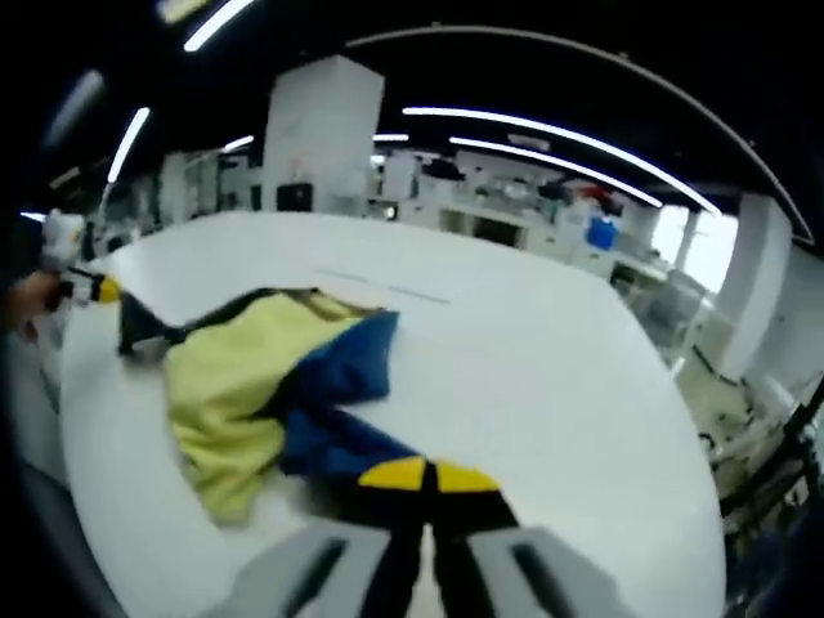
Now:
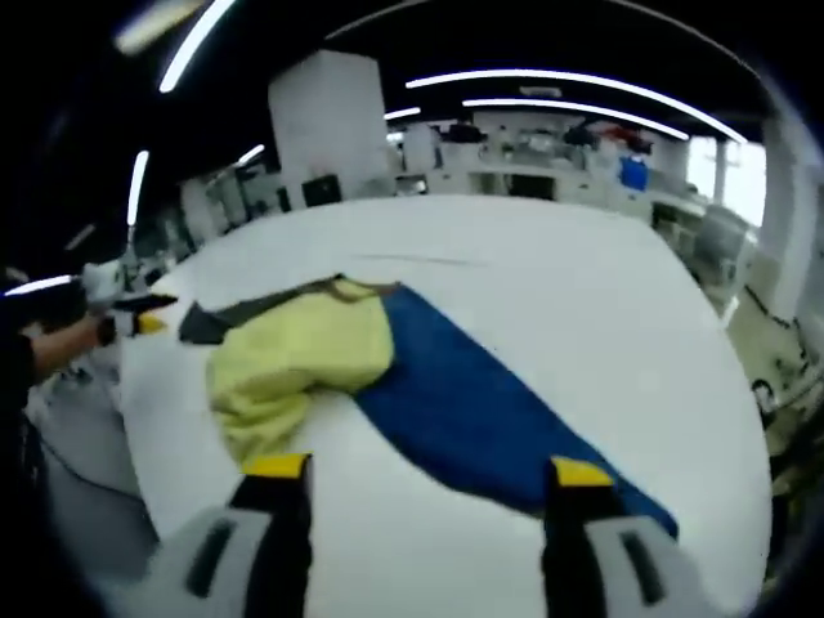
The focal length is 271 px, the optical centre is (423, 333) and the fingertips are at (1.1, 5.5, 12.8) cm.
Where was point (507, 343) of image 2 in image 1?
[466, 379]
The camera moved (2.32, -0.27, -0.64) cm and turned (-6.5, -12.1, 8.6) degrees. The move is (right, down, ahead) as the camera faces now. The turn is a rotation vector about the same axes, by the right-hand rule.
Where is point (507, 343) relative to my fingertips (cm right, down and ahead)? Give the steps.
Match in image 1: (466, 379)
Lens distortion: too large to triangulate
Depth by eye ≈ 27.8 cm
Right of the camera ≈ 9.0 cm
Down from the camera ≈ 1.0 cm
From the fingertips = (right, down, depth) - fingertips = (9.0, 1.0, 27.8) - (1.1, 5.5, 12.8) = (7.9, -4.5, 15.0) cm
Between the fingers? no
